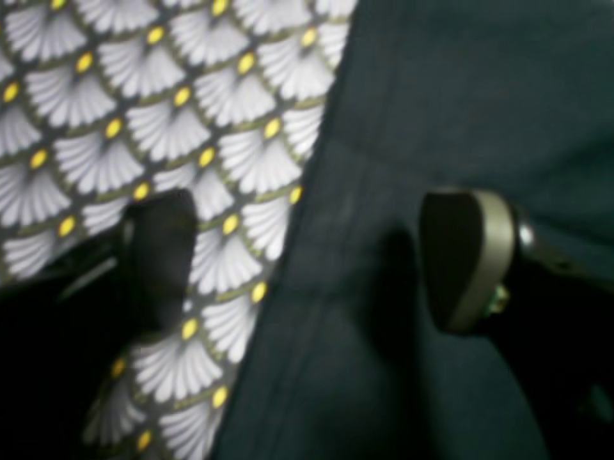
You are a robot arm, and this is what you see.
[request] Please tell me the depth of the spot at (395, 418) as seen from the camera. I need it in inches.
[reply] 5.0 in
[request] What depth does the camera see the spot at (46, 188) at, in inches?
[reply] 5.2 in
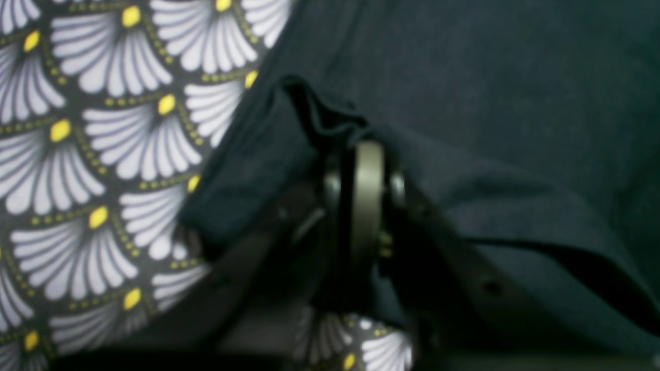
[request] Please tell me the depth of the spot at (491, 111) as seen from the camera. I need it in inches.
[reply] 5.6 in
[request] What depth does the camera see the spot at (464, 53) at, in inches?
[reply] 5.4 in
